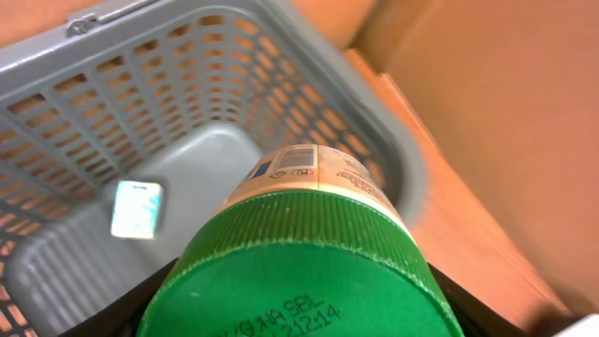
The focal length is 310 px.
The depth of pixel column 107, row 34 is 0.243 m.
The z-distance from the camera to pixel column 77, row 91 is 0.269 m.
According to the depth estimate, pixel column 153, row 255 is 0.420 m from the camera.
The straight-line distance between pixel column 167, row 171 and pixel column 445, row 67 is 0.521 m.
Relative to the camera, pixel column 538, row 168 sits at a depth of 0.508 m.
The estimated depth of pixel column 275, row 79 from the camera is 0.348 m.
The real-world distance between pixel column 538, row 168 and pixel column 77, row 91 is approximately 0.650 m.
